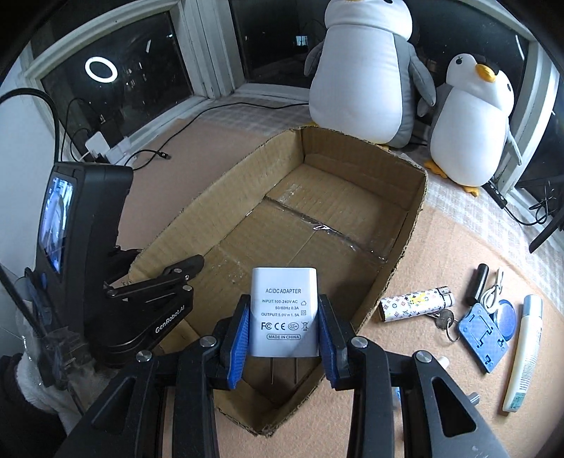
[request] Does the spot at pixel <214, 249> appear deeper in the image than the spot at pixel <201, 346>? True or false?
[reply] True.
[request] Quick one: depth of the spot at pixel <448, 141>, in inches?
[reply] 8.2 in.
[request] depth from camera for the spot at pixel <302, 216>
Measure in inches.
[reply] 9.2 in.
